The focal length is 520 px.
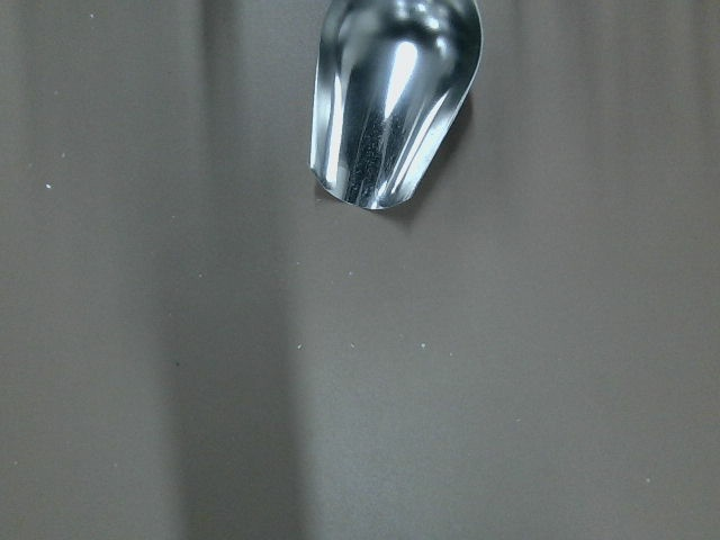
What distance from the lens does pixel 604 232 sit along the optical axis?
1.133ft

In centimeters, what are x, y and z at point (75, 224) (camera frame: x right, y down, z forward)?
(-19.3, -3.0, 35.1)

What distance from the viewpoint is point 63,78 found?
0.349 m

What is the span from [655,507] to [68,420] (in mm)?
402

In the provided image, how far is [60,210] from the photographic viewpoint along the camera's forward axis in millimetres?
351

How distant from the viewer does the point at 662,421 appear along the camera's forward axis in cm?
34.8

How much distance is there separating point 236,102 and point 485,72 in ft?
0.546

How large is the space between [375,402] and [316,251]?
109 millimetres

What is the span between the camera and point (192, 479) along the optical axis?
1.159 ft

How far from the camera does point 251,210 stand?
349 millimetres

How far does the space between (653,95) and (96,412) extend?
42.9 centimetres

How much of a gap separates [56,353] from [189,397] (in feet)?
0.312

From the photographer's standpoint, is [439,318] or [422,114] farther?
[439,318]

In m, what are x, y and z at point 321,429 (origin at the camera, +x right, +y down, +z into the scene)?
(-0.027, 0.109, 0.351)

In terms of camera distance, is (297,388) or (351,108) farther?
(297,388)

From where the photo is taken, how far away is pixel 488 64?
0.345m

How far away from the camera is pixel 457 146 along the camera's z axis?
0.346 metres

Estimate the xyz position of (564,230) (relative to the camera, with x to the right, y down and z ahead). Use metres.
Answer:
(0.135, -0.025, 0.346)

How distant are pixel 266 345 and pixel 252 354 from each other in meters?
0.011

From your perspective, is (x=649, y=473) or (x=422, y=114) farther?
(x=649, y=473)

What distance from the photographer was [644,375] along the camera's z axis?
347mm
